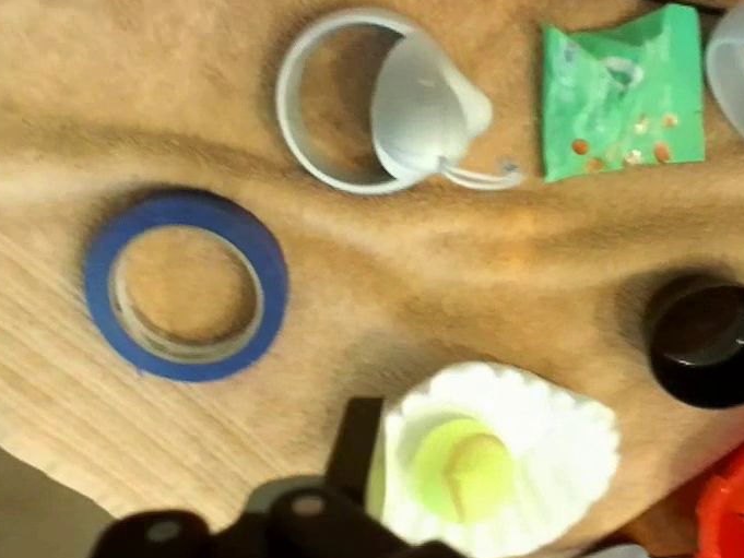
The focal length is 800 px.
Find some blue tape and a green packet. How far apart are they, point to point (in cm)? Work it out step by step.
Blue tape: at (184, 209), depth ≈ 42.2 cm
Green packet: at (624, 93), depth ≈ 41.6 cm
Difference in the image plane ≈ 23.8 cm
Depth difference = 42.2 − 41.6 = 0.6 cm
Distance = √(difference in the image plane² + depth difference²) = √(23.8² + 0.6²) = 23.8 cm
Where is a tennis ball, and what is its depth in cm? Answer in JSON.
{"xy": [464, 471], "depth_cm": 47.7}
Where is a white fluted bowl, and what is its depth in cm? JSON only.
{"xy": [566, 448], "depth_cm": 49.9}
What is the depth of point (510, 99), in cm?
43.6
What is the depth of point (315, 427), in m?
0.51
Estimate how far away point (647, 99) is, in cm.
43.2
